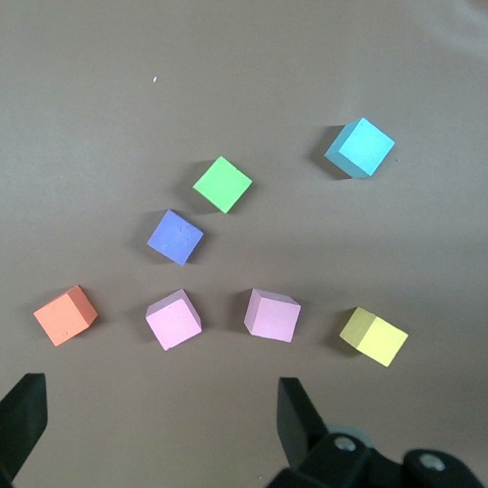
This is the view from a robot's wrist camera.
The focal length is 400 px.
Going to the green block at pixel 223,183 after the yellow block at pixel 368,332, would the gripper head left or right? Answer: left
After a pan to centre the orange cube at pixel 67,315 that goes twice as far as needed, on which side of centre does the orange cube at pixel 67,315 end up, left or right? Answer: right
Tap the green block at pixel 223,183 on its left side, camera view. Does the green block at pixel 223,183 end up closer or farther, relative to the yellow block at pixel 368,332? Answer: closer
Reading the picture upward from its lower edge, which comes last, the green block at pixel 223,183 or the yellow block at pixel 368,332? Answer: the green block
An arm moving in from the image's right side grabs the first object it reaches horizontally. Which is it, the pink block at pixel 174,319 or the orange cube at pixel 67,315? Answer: the pink block
